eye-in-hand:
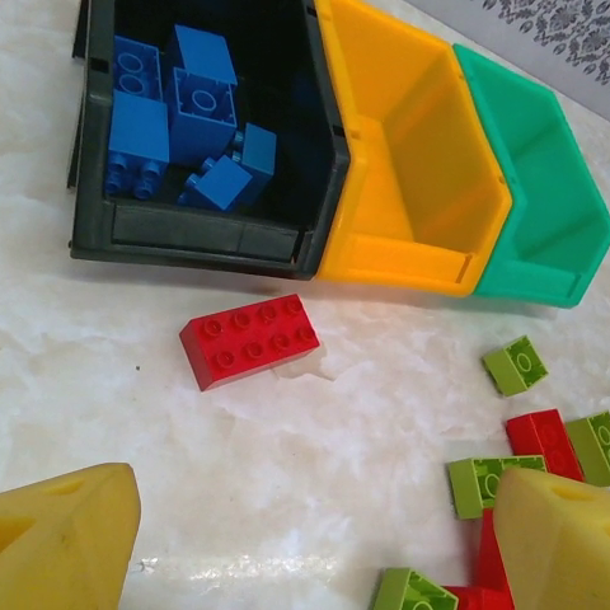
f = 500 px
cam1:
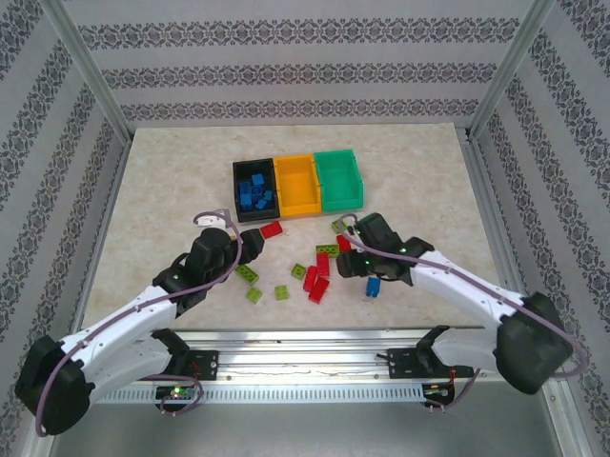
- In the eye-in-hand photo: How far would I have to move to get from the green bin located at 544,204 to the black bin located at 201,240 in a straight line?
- 30.8 cm
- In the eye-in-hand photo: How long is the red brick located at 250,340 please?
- 6.6 cm
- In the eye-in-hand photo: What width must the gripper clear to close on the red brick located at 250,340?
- 3.2 cm
